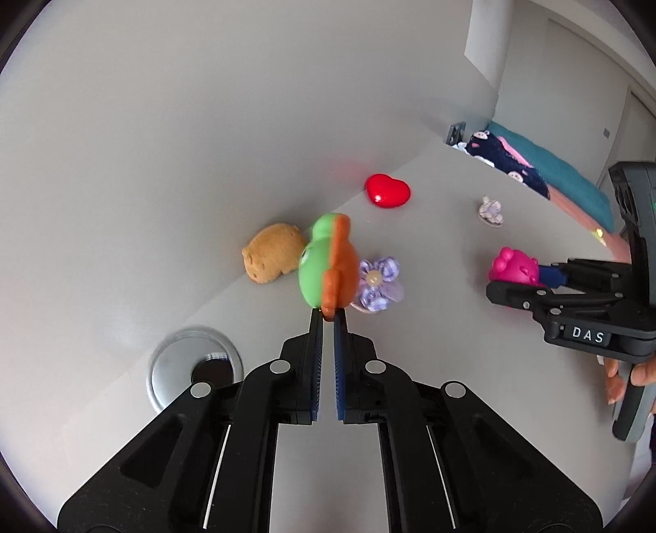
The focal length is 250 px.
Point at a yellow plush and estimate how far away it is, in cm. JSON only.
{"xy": [272, 254], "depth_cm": 16.0}
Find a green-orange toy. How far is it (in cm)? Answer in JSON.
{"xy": [329, 265], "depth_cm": 10.6}
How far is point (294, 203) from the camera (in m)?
0.188
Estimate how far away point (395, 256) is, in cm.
21.0
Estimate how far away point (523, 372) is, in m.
0.138
